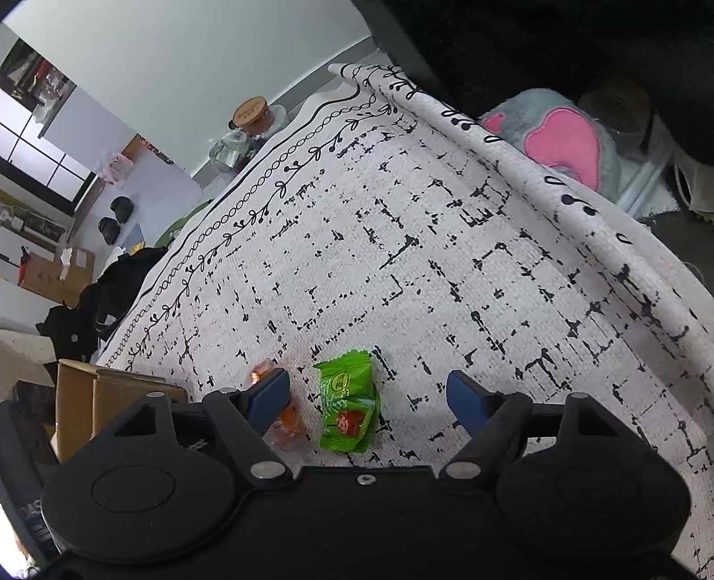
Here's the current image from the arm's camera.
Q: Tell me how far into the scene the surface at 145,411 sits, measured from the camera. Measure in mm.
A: about 73 millimetres
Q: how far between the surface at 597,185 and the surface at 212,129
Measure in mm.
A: about 1259 millimetres
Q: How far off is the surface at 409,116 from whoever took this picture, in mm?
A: about 247 millimetres
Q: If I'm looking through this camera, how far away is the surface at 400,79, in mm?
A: about 203 millimetres
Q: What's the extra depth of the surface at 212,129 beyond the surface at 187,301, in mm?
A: about 740 millimetres
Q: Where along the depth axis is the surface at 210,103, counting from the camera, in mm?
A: about 954 millimetres
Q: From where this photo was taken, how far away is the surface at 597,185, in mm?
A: about 155 millimetres
